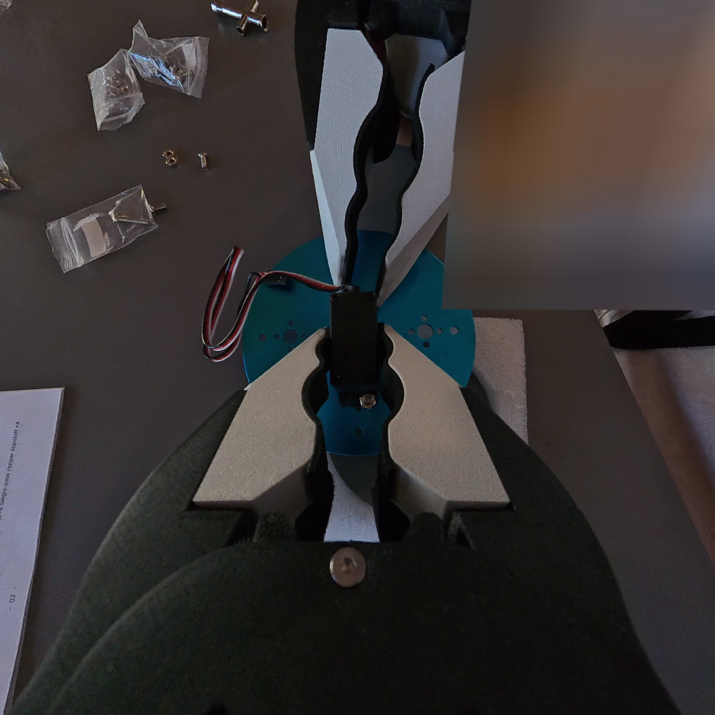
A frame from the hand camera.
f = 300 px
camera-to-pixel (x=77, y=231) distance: 20 centimeters.
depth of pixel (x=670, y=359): 17 centimeters.
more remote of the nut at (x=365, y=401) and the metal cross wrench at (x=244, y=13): The metal cross wrench.
